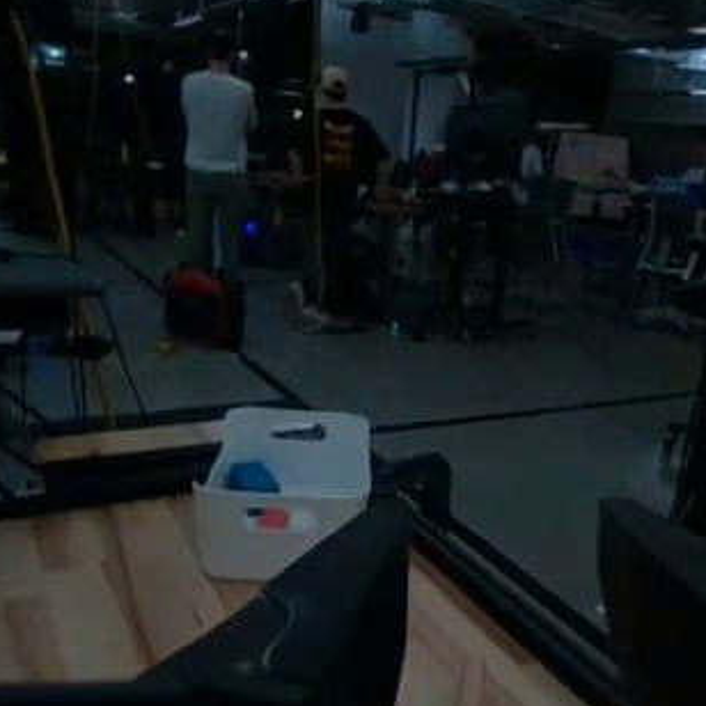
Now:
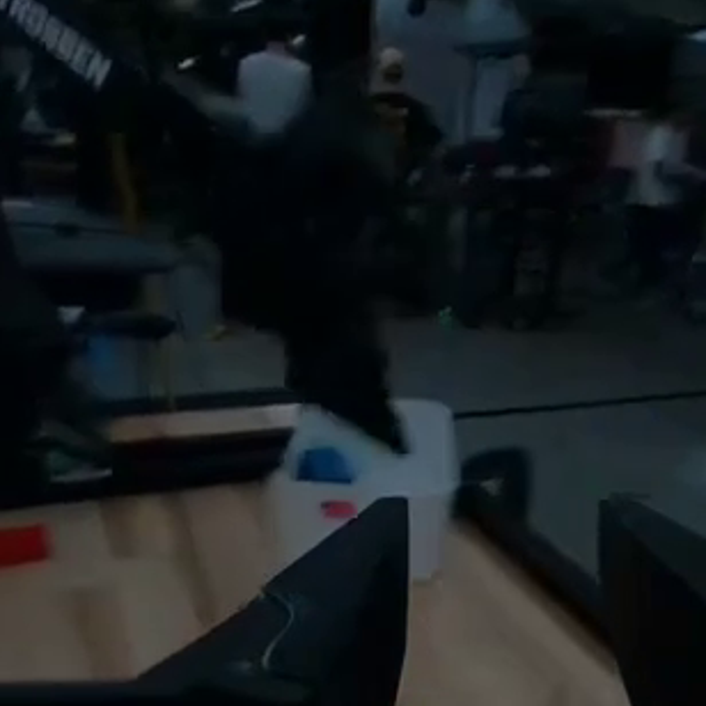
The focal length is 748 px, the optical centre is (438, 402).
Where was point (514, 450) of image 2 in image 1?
[436, 457]
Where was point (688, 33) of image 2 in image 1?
[625, 49]
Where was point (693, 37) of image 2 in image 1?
[631, 53]
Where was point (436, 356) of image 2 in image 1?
[385, 368]
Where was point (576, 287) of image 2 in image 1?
[522, 298]
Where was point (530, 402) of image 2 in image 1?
[478, 411]
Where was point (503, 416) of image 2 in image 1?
[451, 426]
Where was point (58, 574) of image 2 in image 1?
out of view
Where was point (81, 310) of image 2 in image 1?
[19, 333]
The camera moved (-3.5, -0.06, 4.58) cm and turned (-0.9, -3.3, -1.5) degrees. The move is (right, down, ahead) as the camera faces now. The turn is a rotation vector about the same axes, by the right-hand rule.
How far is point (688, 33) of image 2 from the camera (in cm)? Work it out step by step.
Match in image 1: (625, 49)
Lens distortion: small
Corrected for the turn = (625, 49) rotated by (0.9, 3.3, 1.5) degrees = (683, 34)
Parallax in x = 683 − 688 = -5 px, too small to triangulate
Estimated depth ≈ 518.5 cm
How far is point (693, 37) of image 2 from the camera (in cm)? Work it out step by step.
Match in image 1: (631, 53)
Lens distortion: small
Corrected for the turn = (631, 53) rotated by (0.9, 3.3, 1.5) degrees = (689, 38)
Parallax in x = 689 − 693 = -4 px, too small to triangulate
Estimated depth ≈ 516.6 cm
